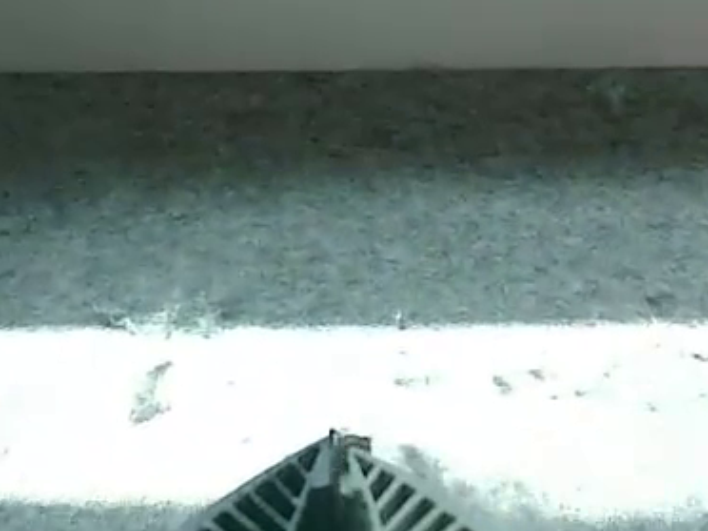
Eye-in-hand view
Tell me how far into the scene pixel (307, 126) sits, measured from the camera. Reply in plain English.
The distance between the lens and pixel (307, 126) is 413 millimetres.
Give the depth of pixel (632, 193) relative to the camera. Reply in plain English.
The distance between the lens and pixel (632, 193) is 367 millimetres.
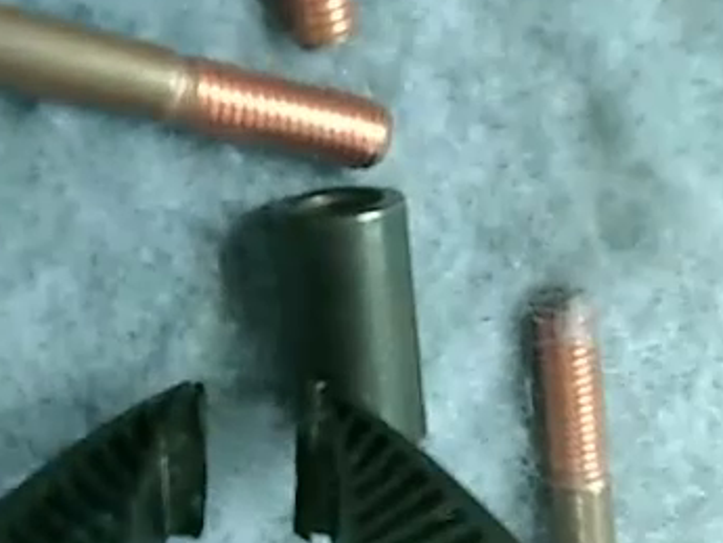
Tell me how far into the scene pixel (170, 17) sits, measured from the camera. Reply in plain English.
The distance between the lens and pixel (170, 17) is 117 millimetres.
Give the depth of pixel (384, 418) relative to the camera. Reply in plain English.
The distance between the lens and pixel (384, 418) is 126 millimetres.
